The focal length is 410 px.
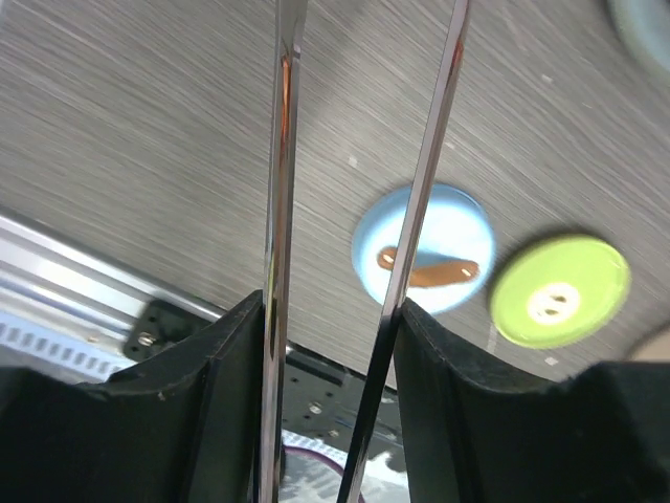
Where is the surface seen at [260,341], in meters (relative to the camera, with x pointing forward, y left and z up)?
(0.124, 0.023, -0.026)

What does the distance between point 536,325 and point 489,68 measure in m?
0.227

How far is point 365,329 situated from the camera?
0.374m

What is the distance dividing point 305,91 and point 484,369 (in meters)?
0.230

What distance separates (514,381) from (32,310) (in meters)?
0.390

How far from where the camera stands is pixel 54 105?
0.259 meters

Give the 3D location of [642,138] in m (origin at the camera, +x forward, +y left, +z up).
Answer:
(0.295, -0.222, 0.083)

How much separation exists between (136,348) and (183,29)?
10.23 inches

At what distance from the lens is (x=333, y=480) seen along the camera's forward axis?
49.1cm

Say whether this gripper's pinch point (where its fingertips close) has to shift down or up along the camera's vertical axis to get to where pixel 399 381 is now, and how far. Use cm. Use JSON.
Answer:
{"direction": "down", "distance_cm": 2.2}

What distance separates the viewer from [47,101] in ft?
0.847

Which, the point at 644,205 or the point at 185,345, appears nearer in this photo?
the point at 185,345

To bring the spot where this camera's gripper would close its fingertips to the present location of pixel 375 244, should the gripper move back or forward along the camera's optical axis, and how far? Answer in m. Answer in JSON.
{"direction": "forward", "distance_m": 0.151}

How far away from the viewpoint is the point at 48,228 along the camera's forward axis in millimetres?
303

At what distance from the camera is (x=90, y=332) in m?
0.355

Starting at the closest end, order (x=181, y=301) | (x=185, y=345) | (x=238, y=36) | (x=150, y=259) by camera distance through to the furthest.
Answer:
(x=185, y=345) < (x=238, y=36) < (x=150, y=259) < (x=181, y=301)

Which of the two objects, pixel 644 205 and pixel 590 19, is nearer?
pixel 590 19

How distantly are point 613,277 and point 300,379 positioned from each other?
0.955 ft

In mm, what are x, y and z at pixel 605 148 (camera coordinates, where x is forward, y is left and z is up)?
(297, -197, 77)

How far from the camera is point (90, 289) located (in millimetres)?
332

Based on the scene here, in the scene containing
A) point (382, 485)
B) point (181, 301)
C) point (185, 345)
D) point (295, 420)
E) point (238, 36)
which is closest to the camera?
point (185, 345)

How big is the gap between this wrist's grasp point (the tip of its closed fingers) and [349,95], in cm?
16.8

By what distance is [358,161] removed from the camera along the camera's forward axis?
29.1 cm

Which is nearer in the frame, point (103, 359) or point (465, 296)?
point (465, 296)

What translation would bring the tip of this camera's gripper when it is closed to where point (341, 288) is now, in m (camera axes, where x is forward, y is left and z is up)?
(0.199, -0.007, -0.013)

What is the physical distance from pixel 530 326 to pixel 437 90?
22.8cm

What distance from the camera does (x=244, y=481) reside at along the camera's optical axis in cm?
10.6
